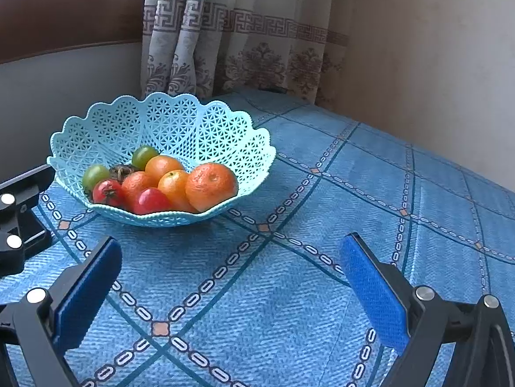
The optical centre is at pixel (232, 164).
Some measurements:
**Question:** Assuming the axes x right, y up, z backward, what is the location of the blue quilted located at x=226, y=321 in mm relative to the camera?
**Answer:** (-2, -106, -157)

